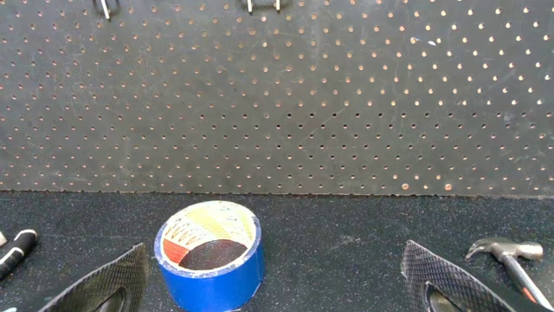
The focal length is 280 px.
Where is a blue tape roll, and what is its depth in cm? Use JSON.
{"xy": [216, 289], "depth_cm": 21.9}
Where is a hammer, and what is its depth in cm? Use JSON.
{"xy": [506, 250], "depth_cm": 26.0}
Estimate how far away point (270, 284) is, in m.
0.26
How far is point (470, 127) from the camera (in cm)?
32.0
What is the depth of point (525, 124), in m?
0.31
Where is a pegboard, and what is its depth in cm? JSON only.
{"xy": [352, 96], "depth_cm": 31.6}
